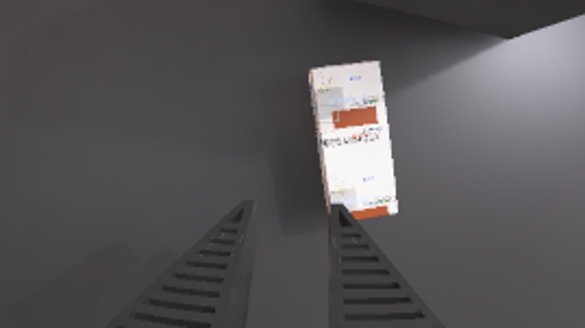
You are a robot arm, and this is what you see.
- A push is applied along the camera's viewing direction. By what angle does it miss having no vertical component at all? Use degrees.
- 83 deg
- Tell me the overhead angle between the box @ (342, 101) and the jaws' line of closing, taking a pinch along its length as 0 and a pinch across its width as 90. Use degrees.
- 81 deg
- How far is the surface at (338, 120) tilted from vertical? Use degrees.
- 90 deg
